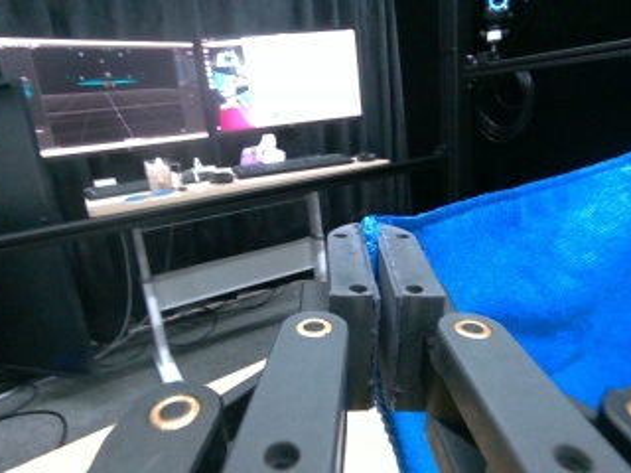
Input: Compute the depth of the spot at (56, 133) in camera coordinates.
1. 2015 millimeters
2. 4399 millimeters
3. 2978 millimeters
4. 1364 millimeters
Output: 4
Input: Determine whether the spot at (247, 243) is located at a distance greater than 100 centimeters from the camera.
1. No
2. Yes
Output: 2
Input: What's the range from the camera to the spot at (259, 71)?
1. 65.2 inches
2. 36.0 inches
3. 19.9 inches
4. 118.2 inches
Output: 1
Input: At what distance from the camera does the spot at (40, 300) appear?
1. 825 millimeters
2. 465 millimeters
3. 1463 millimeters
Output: 3
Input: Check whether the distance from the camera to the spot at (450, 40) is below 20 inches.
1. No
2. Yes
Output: 1
